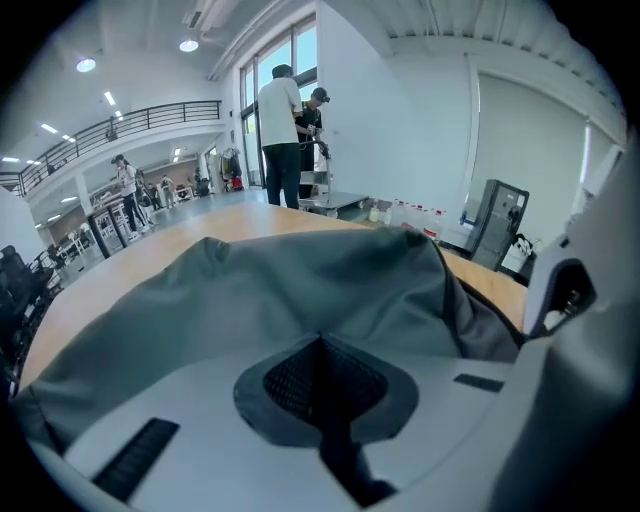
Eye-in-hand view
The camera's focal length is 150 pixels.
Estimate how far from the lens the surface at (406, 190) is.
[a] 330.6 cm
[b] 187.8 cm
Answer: b
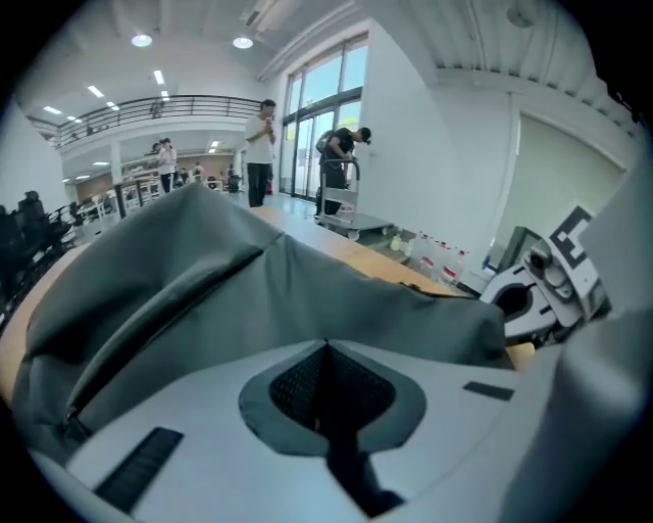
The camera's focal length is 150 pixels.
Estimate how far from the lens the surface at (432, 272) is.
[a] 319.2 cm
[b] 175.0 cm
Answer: b
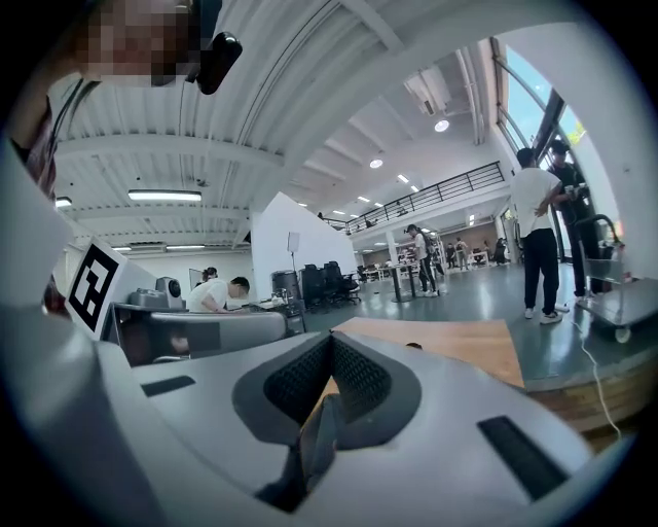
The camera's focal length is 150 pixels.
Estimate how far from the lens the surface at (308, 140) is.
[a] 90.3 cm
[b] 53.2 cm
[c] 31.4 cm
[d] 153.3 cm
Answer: d
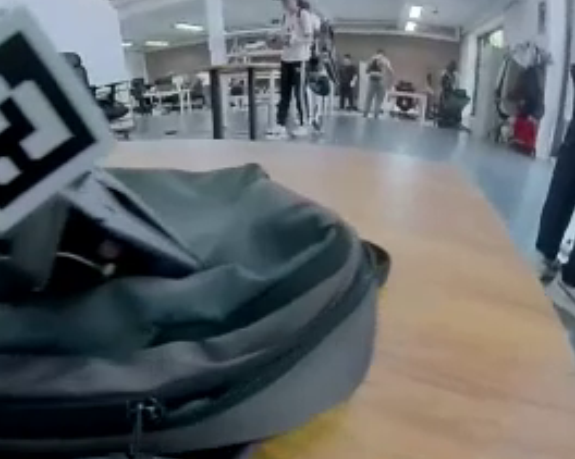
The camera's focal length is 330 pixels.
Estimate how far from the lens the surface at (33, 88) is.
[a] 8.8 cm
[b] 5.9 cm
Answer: a
